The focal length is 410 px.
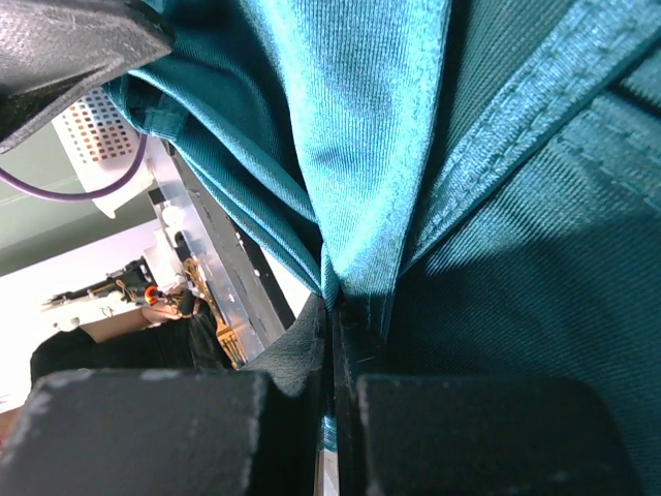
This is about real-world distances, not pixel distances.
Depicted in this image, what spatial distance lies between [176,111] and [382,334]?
0.095 m

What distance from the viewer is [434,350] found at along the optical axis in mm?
93

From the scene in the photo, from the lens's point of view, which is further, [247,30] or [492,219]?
[247,30]

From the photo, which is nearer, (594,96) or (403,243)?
(594,96)

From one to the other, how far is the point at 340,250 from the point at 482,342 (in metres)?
0.041

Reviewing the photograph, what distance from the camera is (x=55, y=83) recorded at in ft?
0.353

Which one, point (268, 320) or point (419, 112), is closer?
point (419, 112)

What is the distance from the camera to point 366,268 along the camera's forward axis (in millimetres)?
96

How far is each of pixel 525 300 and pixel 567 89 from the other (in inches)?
1.39

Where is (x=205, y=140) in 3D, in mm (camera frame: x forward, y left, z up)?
(128, 41, 35)

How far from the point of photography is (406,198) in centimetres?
7.8

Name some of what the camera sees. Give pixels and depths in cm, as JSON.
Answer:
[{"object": "napkin", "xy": [382, 135], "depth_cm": 7.7}]

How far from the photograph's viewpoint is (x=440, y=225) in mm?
76

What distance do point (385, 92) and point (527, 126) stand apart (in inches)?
1.06

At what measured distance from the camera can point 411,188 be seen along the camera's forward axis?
0.249ft

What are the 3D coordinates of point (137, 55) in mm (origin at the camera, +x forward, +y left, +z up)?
(94, 47, 46)

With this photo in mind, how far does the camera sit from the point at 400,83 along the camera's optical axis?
0.226 feet

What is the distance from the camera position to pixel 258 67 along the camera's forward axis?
10.8 centimetres
